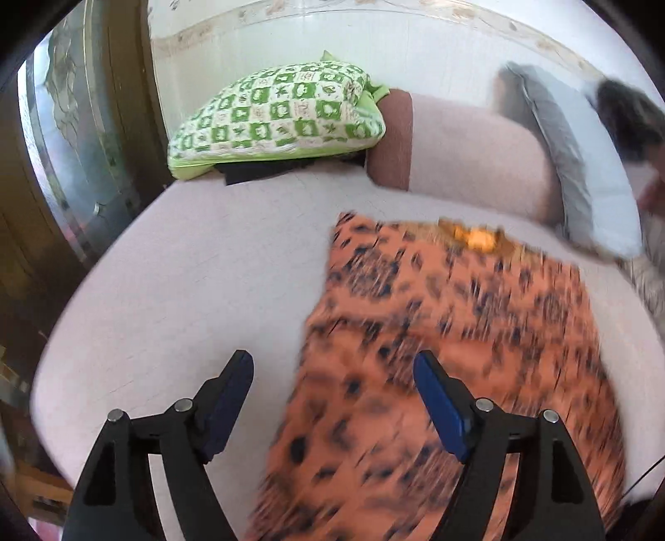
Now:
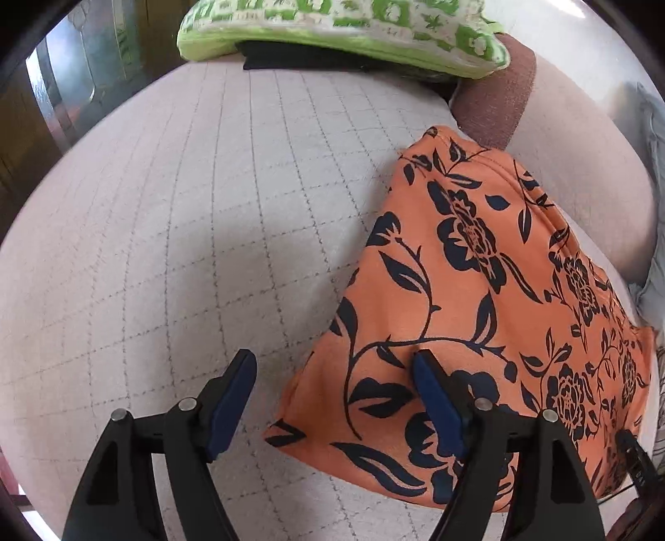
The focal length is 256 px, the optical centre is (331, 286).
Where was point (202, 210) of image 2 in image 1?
[232, 273]
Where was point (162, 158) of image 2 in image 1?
[196, 251]
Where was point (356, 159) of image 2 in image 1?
[305, 231]
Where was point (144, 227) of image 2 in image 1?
[200, 287]
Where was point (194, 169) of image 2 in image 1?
[219, 255]
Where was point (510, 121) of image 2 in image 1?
[407, 165]
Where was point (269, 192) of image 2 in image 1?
[264, 258]
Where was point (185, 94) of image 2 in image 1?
[191, 208]
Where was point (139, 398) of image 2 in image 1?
[214, 360]
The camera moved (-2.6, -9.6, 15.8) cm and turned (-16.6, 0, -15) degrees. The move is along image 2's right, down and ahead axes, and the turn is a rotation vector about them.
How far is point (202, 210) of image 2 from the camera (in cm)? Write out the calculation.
In image 1: (232, 273)
Lens distortion: too large to triangulate
Depth by eye ≈ 16.6 cm
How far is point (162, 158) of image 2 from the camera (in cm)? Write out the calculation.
In image 1: (196, 251)
Lens distortion: too large to triangulate
Depth by eye ≈ 18.7 cm
